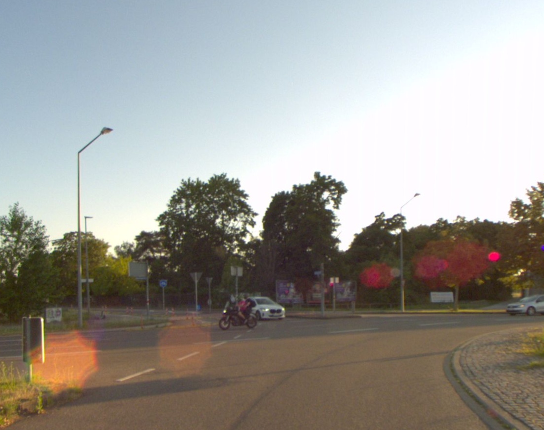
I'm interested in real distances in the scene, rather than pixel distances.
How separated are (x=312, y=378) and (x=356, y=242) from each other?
212 ft

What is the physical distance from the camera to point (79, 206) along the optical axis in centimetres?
2389

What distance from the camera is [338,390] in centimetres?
728

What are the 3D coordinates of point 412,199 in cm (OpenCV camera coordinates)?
(1218, -112, 4086)

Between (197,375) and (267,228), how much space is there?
48341mm

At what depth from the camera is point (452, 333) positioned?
16.9 m

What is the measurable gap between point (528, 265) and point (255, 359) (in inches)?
1529

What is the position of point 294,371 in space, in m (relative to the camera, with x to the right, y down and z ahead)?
(0.48, 3.39, 9.32)

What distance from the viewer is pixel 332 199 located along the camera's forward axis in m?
51.7

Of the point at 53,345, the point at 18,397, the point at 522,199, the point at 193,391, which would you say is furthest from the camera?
the point at 522,199

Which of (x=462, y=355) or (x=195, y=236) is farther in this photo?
(x=195, y=236)

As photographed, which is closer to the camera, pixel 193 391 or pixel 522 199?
pixel 193 391

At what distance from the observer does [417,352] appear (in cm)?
1191

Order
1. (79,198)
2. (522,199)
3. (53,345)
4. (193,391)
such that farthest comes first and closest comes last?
(522,199) > (79,198) > (53,345) > (193,391)

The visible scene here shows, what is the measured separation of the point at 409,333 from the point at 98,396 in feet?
44.4

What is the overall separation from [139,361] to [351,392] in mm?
6414

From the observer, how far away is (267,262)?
51.9 meters

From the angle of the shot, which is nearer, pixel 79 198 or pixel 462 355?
pixel 462 355

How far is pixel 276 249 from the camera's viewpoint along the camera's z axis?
173ft

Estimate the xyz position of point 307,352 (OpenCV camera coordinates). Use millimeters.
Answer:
(986, 3935, 12440)

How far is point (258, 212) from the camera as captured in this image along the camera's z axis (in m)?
72.2

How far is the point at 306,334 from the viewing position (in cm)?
1806

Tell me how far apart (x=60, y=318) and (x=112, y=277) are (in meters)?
45.5
